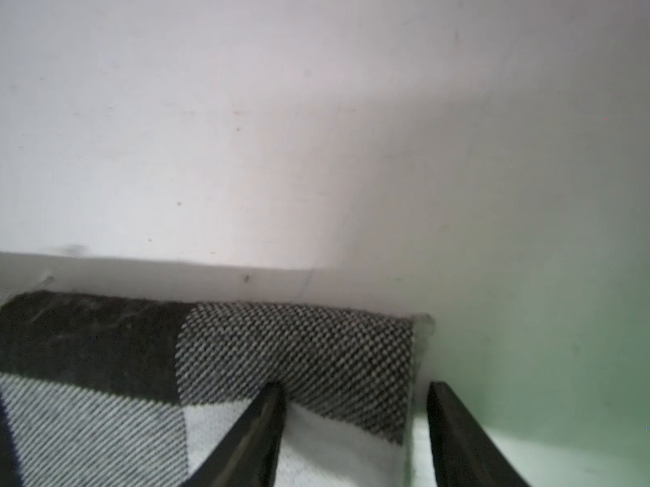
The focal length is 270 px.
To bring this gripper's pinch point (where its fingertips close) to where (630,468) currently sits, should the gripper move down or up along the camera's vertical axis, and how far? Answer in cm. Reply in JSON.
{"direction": "down", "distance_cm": 1.9}

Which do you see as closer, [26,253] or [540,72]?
[540,72]

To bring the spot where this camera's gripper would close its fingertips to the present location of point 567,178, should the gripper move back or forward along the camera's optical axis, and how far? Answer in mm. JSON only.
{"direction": "back", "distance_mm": 20}

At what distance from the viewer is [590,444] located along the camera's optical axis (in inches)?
3.27

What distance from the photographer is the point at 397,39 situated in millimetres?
81

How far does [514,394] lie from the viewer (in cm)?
8.7

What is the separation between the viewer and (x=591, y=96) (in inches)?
2.78

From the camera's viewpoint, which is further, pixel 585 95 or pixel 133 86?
pixel 133 86

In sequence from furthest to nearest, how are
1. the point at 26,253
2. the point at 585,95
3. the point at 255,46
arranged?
1. the point at 26,253
2. the point at 255,46
3. the point at 585,95

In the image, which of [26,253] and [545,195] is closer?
[545,195]

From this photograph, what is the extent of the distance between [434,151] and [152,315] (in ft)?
0.348

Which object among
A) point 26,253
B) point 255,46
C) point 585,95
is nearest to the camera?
point 585,95

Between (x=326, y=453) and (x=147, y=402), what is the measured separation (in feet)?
0.202

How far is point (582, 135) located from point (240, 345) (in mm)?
119

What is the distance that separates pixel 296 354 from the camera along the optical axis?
0.085 m

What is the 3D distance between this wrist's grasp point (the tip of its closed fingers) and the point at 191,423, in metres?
0.054

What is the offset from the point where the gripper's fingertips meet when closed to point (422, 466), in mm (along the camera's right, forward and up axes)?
(26, 3, -27)

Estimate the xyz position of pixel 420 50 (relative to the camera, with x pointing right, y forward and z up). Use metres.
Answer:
(0.029, 0.080, 0.055)

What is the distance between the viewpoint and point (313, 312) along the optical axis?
8.8 cm

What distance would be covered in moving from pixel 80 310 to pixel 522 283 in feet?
0.497

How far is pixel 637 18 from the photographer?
66 mm

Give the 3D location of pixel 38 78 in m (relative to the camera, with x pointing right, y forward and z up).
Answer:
(-0.106, 0.113, 0.057)

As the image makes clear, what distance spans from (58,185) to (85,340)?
0.194 feet

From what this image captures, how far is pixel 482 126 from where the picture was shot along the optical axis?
7.9cm

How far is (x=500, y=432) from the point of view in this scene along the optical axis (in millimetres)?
90

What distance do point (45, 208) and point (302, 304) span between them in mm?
110

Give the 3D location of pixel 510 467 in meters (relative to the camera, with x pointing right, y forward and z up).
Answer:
(0.041, 0.057, -0.047)
